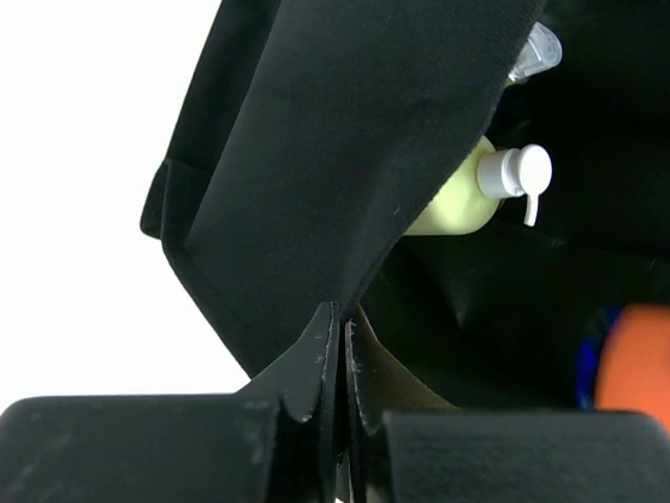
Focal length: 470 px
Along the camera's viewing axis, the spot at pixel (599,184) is 12.2 inches out.
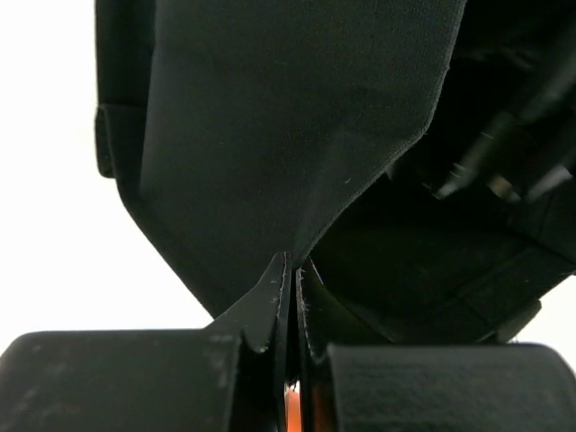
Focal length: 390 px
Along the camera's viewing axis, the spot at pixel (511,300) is 9.6 inches out.
